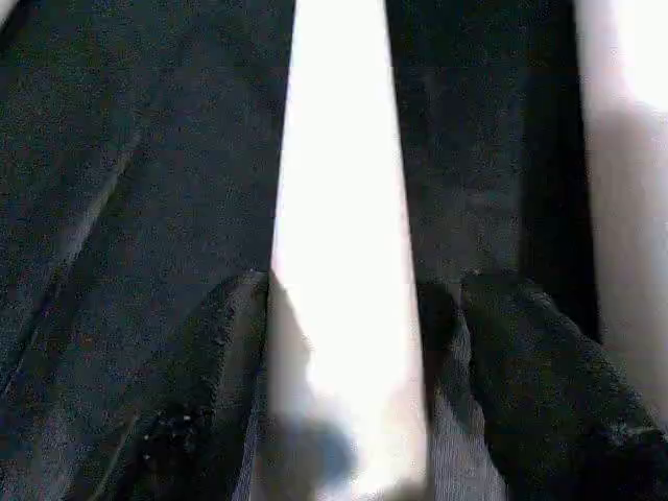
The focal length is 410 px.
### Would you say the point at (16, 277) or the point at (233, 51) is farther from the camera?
the point at (233, 51)

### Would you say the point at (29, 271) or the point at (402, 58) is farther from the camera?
the point at (402, 58)

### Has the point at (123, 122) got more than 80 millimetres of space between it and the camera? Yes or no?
yes

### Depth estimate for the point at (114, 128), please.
154 millimetres

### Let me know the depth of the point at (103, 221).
141 millimetres

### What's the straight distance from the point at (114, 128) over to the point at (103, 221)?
39 millimetres

